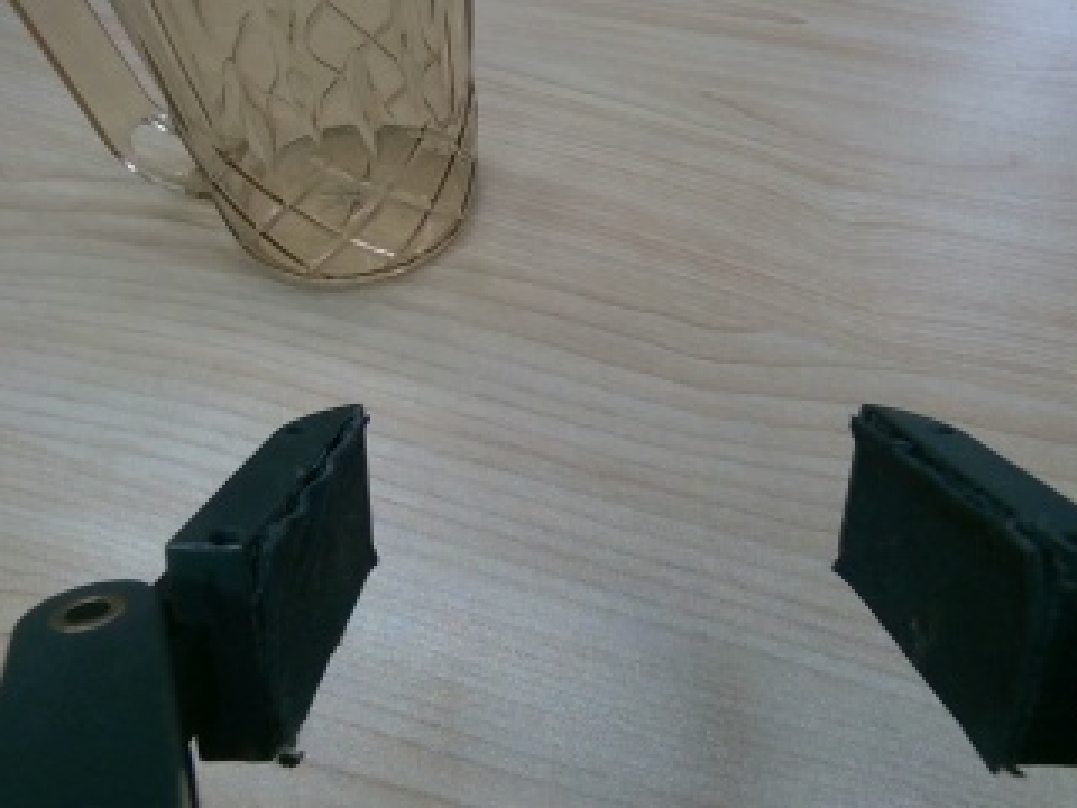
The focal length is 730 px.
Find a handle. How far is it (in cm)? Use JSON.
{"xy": [126, 116], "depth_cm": 19.3}
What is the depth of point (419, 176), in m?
0.18
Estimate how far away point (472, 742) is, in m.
0.13
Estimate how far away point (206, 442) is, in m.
0.16
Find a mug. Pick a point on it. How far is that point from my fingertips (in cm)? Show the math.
Where the fingertips would meet: pixel (601, 446), depth ≈ 11.2 cm
Mug: pixel (321, 92), depth ≈ 15.2 cm
Forward = object depth - fingertip depth = 15.2 - 11.2 = 4.0 cm
Right of the fingertips ≈ -5.5 cm
Down from the fingertips ≈ -7.1 cm
Straight-line distance = √(forward² + right² + down²) = √(4.0² + (-5.5)² + (-7.1)²) = 9.8 cm
